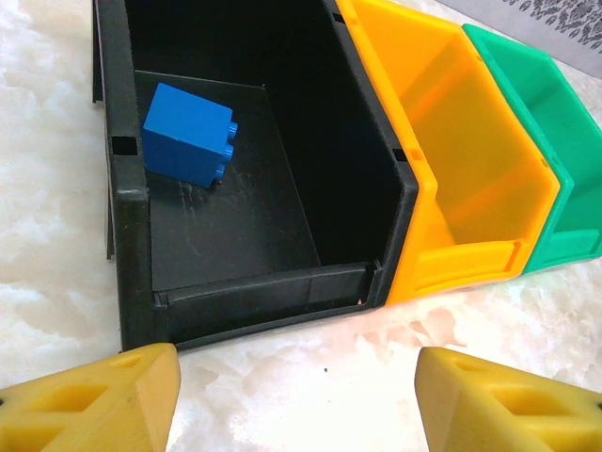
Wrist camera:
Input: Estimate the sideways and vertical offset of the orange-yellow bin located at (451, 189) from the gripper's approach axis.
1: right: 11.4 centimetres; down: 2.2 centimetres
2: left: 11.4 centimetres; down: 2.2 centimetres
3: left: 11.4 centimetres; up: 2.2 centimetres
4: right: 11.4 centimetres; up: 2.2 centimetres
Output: 1
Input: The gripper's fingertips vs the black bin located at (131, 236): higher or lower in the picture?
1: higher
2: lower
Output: 2
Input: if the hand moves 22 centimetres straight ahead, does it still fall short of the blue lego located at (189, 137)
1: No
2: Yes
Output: 1
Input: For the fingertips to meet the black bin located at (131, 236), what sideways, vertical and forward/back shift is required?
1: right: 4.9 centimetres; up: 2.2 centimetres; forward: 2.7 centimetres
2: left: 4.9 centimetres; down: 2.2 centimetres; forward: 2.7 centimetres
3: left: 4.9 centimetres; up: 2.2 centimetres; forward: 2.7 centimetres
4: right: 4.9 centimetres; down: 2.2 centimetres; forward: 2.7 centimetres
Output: 3
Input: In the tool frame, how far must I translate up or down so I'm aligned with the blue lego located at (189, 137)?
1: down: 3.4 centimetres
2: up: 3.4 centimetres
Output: 2
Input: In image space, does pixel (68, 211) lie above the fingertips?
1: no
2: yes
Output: 2
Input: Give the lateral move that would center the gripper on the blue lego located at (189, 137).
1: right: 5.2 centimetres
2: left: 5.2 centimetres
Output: 2
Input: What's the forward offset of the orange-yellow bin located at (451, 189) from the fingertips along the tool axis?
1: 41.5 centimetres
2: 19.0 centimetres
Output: 2
